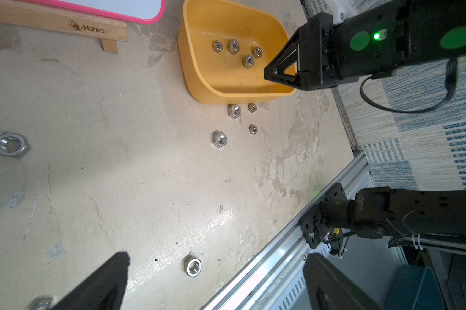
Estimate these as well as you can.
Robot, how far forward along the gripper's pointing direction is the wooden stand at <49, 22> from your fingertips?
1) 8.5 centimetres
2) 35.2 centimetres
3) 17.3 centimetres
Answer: 3
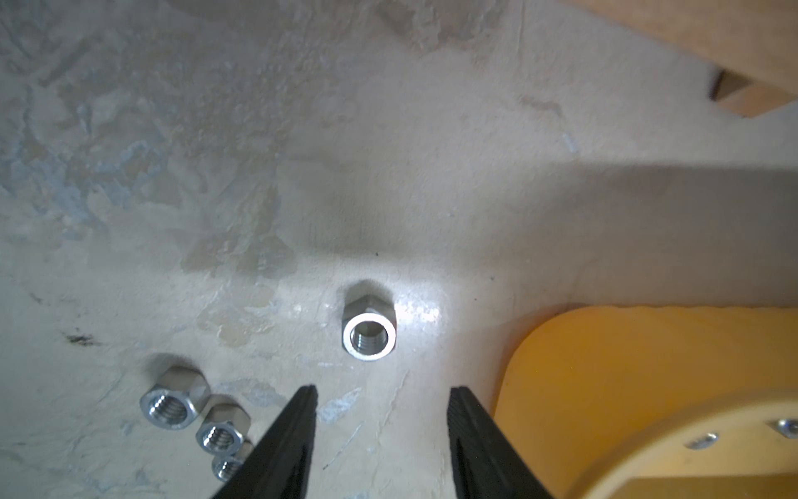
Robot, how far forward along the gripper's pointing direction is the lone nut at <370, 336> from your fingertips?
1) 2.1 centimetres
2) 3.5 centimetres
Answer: 2
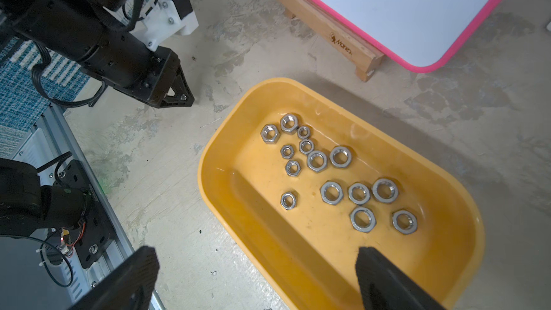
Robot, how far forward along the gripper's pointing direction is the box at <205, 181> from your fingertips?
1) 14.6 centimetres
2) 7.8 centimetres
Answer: 1
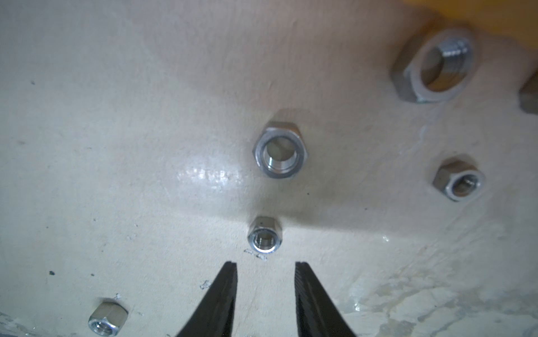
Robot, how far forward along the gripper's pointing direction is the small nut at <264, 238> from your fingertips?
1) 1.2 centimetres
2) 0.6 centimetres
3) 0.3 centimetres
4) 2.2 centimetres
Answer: 4
